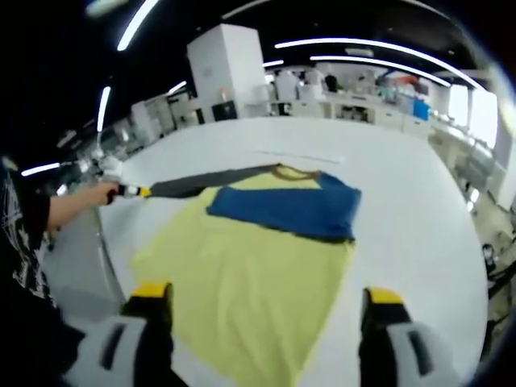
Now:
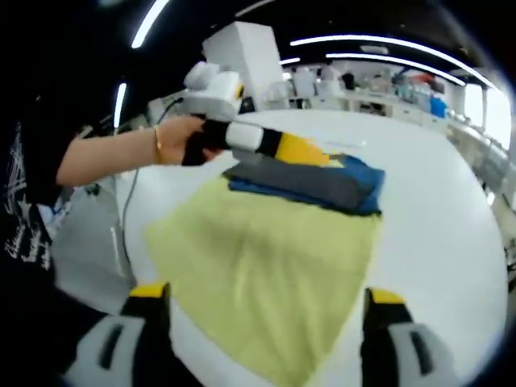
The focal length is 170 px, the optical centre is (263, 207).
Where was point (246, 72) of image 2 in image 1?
[228, 75]
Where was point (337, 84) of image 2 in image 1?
[319, 87]
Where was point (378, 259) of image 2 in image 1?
[346, 286]
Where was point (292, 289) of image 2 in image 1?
[267, 314]
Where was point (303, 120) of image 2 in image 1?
[283, 131]
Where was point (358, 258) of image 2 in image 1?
[327, 286]
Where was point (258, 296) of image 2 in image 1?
[238, 320]
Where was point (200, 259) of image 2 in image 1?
[185, 285]
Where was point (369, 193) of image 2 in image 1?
[343, 217]
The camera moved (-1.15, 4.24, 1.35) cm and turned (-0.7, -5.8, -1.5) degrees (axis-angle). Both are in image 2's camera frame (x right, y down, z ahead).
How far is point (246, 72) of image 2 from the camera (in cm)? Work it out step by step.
In image 1: (228, 75)
Lens distortion: too large to triangulate
Depth ~ 214.0 cm
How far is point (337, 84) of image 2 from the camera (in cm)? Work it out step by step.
In image 1: (319, 87)
Lens distortion: too large to triangulate
Depth ~ 174.4 cm
